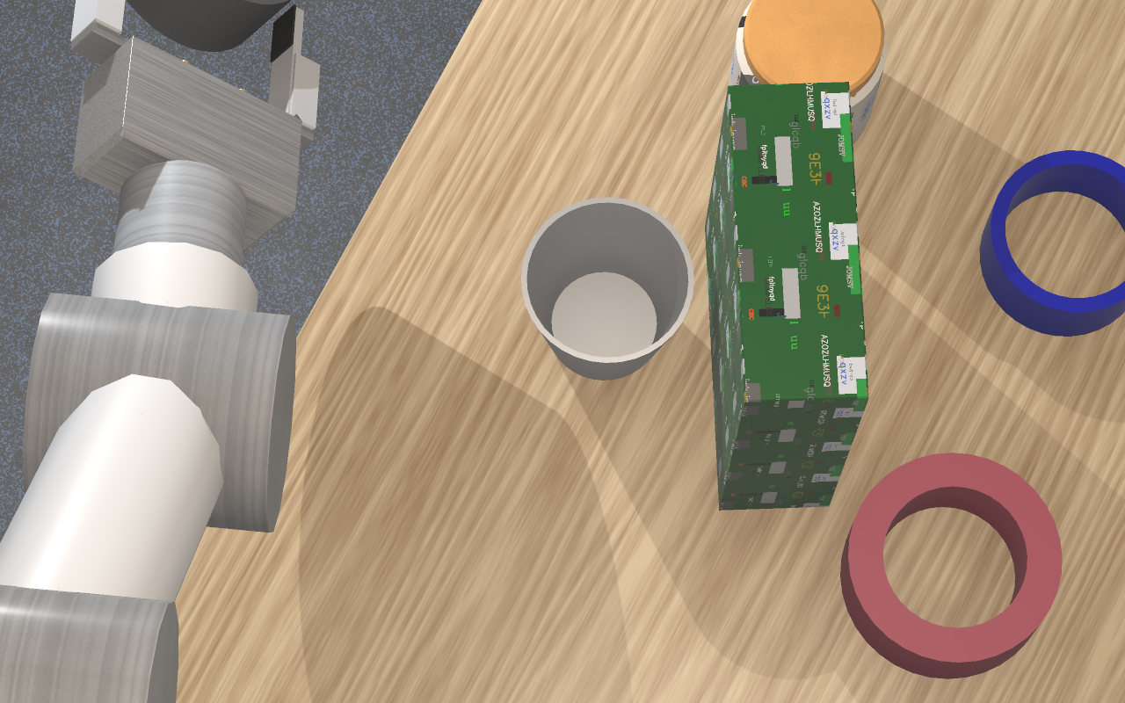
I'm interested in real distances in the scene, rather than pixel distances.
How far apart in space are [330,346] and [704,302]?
20.7 cm

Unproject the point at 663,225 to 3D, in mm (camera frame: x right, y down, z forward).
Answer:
(53, -67, 1869)

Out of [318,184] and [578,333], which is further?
[318,184]

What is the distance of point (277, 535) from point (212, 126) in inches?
11.23

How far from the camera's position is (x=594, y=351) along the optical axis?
1.934 metres

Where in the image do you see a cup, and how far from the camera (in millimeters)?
(606, 285), 1944 millimeters

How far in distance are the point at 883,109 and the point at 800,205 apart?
0.274 m

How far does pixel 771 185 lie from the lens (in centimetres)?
172.2

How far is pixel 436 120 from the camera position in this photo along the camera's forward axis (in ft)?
6.473

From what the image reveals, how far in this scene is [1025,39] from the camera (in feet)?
6.528

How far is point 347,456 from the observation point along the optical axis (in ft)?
6.301

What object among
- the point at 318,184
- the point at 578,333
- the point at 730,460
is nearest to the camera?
the point at 730,460

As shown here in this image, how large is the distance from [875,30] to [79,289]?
43.24 inches

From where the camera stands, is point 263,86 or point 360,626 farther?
point 263,86

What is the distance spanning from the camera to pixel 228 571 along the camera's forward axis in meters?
1.903

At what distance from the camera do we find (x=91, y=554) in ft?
4.814

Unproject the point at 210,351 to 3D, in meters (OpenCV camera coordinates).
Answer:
(-0.159, 0.000, 1.598)

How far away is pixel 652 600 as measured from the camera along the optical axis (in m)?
1.901

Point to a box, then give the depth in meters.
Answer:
(785, 295), 1.707 meters
